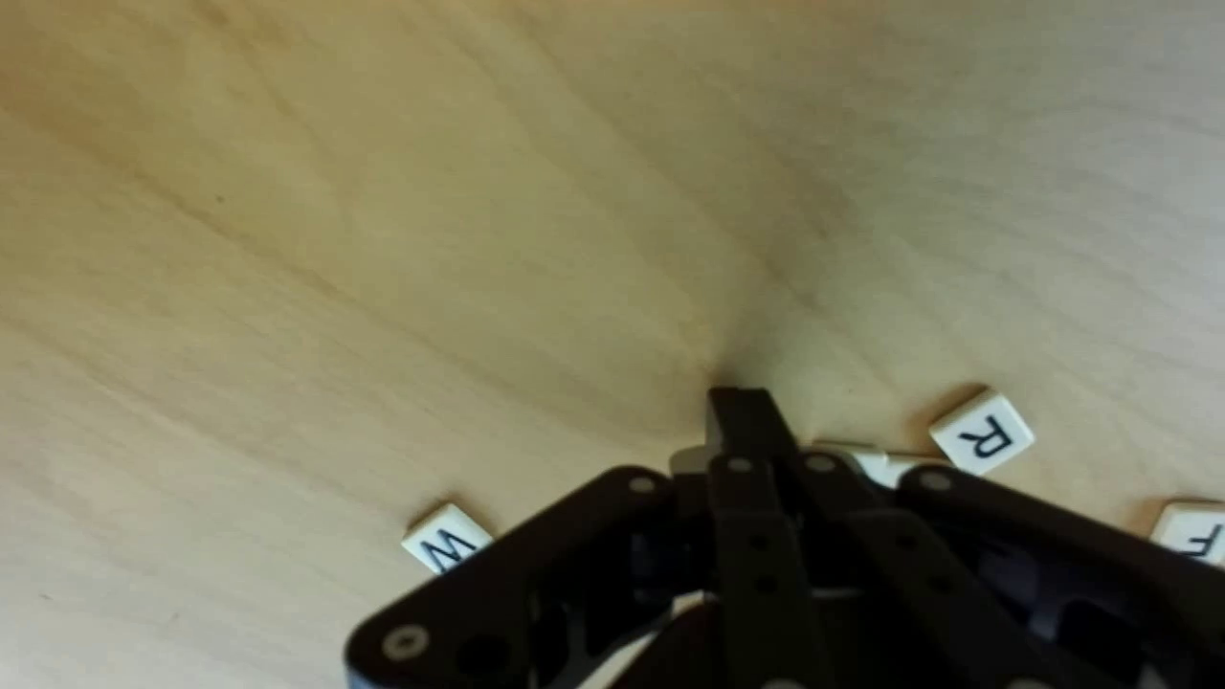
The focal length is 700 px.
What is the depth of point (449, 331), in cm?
16.6
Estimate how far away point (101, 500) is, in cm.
18.9
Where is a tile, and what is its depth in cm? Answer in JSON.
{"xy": [444, 537], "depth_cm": 18.8}
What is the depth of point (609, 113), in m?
0.143
